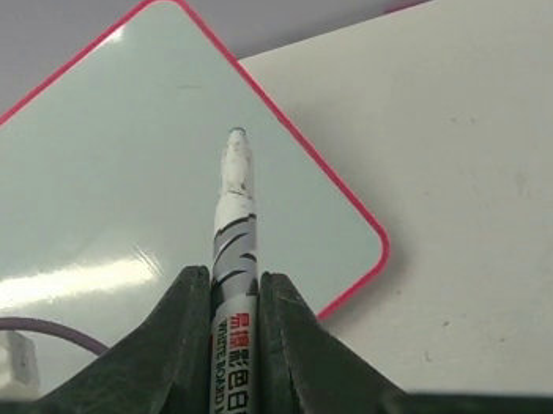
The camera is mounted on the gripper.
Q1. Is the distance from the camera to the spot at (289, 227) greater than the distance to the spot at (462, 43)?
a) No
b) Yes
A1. a

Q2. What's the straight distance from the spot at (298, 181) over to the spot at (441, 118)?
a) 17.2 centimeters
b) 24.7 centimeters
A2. a

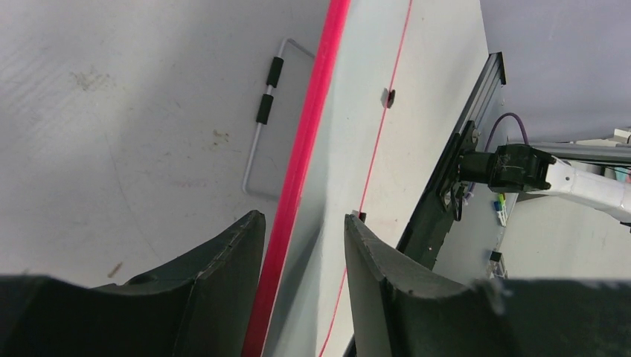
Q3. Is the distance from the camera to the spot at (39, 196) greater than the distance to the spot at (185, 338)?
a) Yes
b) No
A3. a

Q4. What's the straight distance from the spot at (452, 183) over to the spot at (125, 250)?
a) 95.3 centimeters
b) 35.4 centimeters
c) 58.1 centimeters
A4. c

